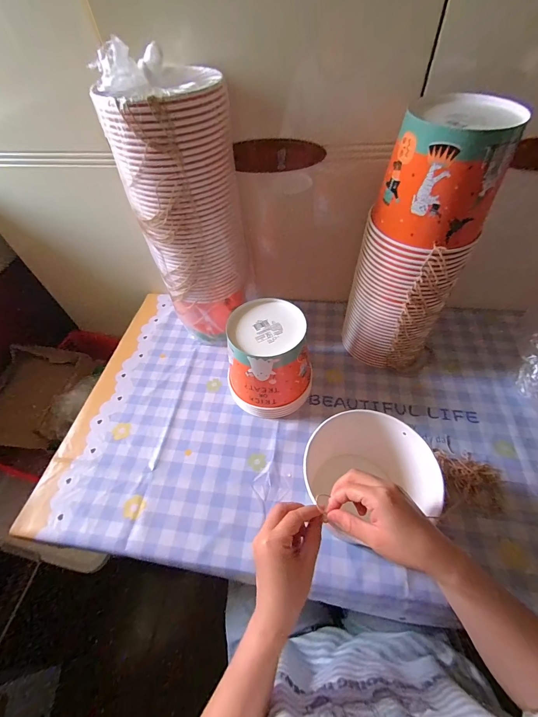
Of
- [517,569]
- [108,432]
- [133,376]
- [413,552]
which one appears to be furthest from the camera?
[133,376]

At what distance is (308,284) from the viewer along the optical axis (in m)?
0.956

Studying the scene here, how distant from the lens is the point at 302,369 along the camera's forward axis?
20.47 inches

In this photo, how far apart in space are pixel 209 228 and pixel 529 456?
663 mm

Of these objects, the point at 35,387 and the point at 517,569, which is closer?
the point at 517,569

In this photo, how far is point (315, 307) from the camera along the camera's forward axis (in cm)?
76.3

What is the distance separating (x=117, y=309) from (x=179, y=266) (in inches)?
29.37

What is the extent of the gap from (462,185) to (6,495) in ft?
4.364

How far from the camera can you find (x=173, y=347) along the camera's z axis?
0.704 m

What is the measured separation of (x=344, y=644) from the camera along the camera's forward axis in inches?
17.69

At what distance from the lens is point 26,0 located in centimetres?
105.1

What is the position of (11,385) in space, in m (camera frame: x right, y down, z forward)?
(-0.784, 0.083, 0.913)

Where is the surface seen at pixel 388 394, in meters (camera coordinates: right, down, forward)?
(0.236, 0.071, 0.594)

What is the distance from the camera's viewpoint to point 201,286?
55.3 cm

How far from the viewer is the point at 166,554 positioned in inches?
17.61

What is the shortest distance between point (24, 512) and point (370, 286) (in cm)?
69.1

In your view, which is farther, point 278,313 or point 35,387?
point 35,387

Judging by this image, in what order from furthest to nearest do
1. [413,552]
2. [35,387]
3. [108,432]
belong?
[35,387], [108,432], [413,552]

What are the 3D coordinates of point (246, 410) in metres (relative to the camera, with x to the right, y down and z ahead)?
(-0.044, 0.102, 0.587)

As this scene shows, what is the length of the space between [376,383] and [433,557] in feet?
1.202

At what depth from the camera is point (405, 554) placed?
0.279 meters

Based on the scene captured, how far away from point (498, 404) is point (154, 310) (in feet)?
2.646

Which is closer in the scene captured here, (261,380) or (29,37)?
(261,380)
